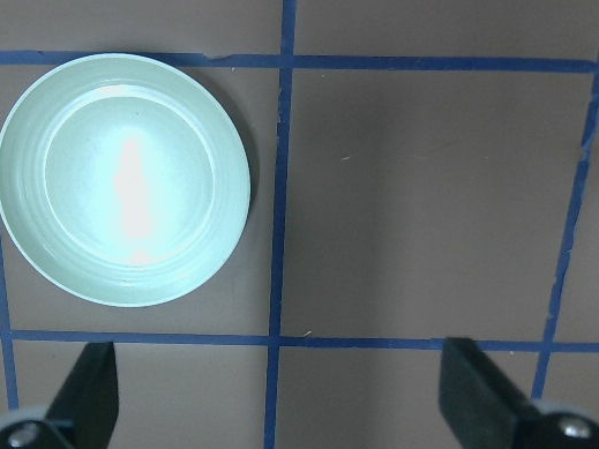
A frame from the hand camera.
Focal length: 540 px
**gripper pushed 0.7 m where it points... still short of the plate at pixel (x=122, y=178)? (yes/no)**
No.

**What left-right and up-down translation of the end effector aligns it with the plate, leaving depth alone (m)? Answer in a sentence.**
The planar move that aligns the end effector with the plate is 0.111 m to the left and 0.014 m up.

